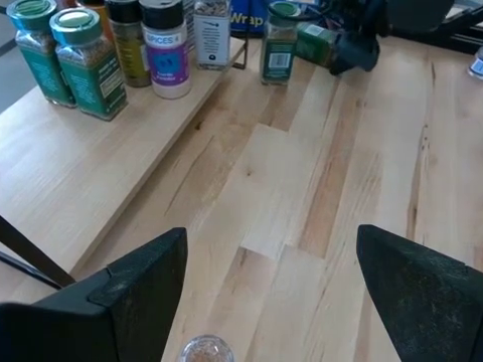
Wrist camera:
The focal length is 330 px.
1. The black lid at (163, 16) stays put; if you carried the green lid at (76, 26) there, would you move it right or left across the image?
Right
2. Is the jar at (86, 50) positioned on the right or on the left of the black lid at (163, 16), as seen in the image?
Left
